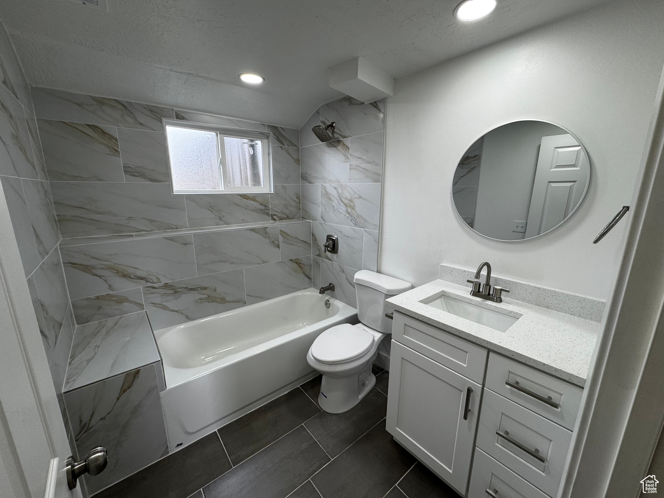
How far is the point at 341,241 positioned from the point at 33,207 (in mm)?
1942

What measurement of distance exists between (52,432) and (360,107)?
2.26 meters

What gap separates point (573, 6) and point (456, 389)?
1.73m

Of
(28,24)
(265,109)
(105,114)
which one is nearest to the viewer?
(28,24)

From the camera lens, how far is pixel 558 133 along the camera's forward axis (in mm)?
1257

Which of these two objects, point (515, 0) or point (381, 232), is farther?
point (381, 232)

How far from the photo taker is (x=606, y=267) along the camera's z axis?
3.93 ft

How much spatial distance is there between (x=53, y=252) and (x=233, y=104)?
5.13 feet

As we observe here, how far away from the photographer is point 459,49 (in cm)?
146

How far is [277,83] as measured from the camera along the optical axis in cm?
189

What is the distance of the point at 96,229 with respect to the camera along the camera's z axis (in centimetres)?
188

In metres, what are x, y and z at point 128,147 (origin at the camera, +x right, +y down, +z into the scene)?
(-1.49, -0.75, 1.93)

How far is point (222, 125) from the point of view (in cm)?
229

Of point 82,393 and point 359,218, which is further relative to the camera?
point 359,218

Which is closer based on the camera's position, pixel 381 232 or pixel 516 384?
pixel 516 384

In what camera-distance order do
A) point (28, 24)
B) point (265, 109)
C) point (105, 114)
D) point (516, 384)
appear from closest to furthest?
point (516, 384) < point (28, 24) < point (105, 114) < point (265, 109)

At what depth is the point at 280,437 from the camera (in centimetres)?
165

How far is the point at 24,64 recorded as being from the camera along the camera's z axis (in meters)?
1.43

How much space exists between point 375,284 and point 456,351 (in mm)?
829

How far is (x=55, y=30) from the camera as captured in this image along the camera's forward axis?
126 cm

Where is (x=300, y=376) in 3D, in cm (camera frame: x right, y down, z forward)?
(-25, 100, 207)

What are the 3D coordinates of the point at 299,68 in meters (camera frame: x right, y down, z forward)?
(-0.21, -1.16, 1.69)

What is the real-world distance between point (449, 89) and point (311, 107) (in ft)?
4.06
